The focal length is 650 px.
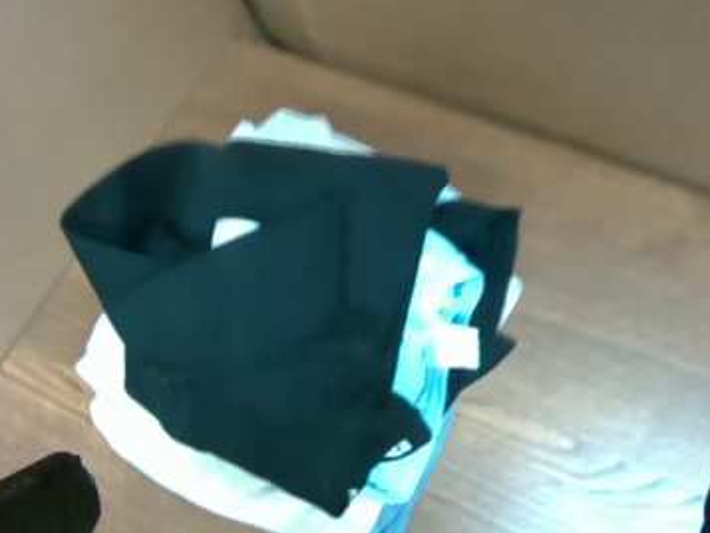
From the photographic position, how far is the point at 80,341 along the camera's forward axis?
587 millimetres

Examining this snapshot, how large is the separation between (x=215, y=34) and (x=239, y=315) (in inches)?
16.77

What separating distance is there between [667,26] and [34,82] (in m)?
0.457

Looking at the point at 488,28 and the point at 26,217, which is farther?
the point at 26,217

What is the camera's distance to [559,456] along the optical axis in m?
0.493

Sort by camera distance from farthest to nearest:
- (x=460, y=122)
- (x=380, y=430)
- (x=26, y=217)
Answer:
(x=460, y=122) > (x=26, y=217) > (x=380, y=430)

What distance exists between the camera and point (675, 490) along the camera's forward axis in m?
0.472

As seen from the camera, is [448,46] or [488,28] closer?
[488,28]

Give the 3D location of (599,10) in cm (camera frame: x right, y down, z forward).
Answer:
(16.9, -17.7, 43.3)

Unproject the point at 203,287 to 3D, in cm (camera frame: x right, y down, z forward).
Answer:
(-8.0, 1.1, 35.4)

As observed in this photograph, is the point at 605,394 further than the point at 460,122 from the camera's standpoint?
No

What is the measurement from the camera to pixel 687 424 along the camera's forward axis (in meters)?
0.489

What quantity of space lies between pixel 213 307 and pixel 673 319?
1.257 feet

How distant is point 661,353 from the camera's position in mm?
514

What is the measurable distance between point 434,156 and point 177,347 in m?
0.345

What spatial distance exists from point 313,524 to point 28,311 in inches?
12.79

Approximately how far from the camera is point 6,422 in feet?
1.855

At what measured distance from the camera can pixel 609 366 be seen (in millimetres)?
515

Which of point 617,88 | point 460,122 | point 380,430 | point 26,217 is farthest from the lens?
point 460,122

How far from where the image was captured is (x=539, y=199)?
58.5cm

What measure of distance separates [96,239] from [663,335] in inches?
17.06

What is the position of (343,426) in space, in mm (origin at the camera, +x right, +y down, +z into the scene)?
(-6, 87, 353)

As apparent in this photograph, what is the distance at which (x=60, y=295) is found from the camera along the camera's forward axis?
609 mm
